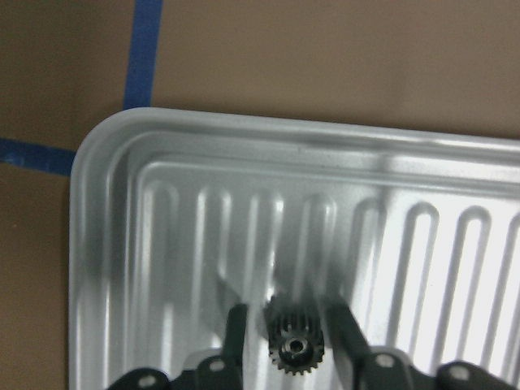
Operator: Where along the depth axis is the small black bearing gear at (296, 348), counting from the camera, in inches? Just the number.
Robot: 5.8
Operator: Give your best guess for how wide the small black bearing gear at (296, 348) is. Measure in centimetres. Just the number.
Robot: 2.0
